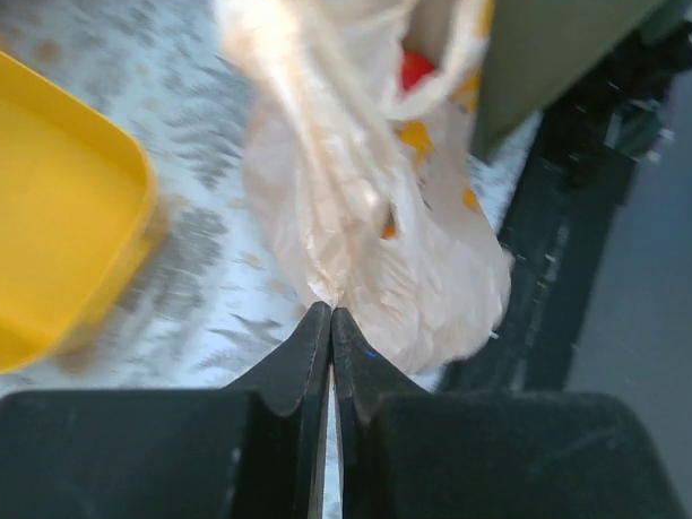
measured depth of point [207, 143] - 46.7 cm
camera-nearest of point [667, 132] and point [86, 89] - point [86, 89]
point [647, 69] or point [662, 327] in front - point [647, 69]
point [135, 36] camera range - 47.5 cm
